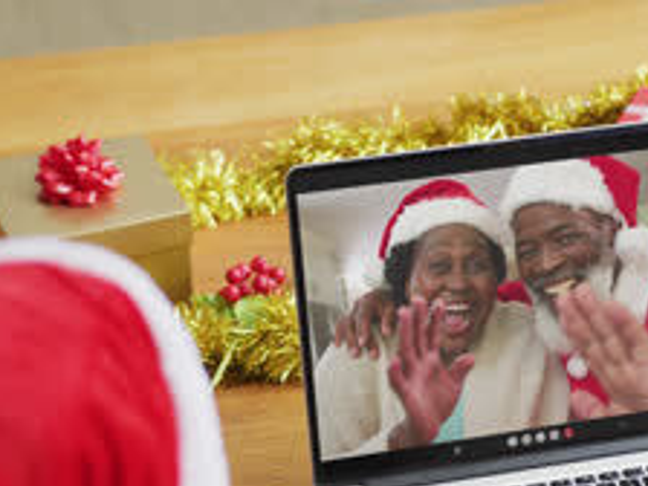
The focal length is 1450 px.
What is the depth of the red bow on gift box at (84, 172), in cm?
134.3
